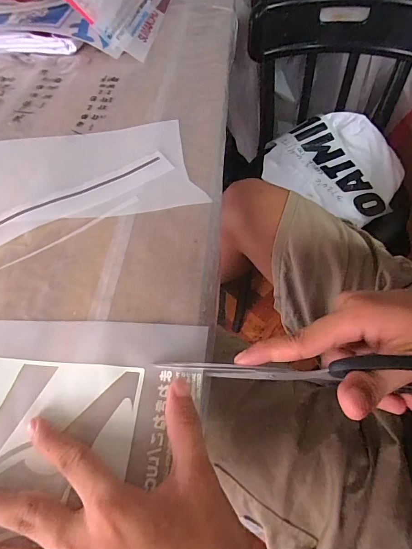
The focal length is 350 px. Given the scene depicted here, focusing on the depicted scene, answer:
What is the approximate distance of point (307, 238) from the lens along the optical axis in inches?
17.58

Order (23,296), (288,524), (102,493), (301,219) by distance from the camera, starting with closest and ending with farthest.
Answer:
(102,493) < (23,296) < (288,524) < (301,219)

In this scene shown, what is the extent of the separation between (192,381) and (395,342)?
0.135m

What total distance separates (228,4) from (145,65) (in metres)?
0.244

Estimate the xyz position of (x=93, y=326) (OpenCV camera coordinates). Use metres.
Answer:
(-0.088, 0.040, 0.280)

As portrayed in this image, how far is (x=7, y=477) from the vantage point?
23.1cm

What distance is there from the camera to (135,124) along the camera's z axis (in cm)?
42.2

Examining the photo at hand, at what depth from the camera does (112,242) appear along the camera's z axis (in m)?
0.324

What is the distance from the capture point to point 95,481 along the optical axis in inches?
8.02

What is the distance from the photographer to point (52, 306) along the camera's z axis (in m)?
0.293

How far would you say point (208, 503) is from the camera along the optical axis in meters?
0.196

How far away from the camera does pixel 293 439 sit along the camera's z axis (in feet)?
1.066

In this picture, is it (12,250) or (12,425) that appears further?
(12,250)

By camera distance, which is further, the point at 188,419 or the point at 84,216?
the point at 84,216

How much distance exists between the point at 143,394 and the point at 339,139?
80.1cm

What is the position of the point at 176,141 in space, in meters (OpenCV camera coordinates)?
(-0.034, -0.151, 0.391)

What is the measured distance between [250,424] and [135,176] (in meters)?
0.269

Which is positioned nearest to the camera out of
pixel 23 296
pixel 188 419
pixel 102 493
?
pixel 102 493

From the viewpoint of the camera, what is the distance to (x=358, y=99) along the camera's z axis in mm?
868

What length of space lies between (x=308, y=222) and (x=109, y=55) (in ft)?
1.181

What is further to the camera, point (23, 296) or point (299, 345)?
point (23, 296)

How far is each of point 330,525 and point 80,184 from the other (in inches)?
15.57

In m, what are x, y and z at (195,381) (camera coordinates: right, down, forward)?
(-0.008, 0.074, 0.255)
